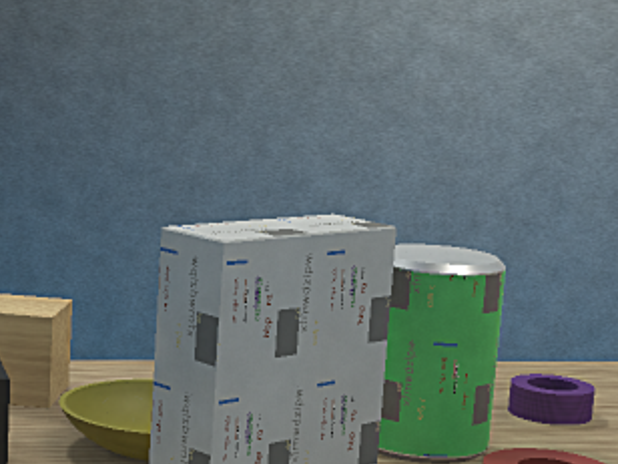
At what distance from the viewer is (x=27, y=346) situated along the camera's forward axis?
892 millimetres

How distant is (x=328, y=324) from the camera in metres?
0.61

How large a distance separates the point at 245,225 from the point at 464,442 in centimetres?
28.7

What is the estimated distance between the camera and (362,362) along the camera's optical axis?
63.2cm

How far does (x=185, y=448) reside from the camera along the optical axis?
1.930 feet

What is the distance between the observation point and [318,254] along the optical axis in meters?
0.60

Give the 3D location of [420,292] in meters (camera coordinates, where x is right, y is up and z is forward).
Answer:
(0.059, -0.032, 0.829)

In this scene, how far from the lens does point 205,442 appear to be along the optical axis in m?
0.58

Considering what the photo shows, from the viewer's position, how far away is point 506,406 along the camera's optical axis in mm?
981

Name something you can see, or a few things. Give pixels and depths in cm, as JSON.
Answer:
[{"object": "can", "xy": [440, 354], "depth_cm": 83.2}, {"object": "block", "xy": [25, 342], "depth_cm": 89.2}]

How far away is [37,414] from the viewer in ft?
2.89

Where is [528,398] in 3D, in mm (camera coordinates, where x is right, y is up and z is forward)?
(133, -102, 950)
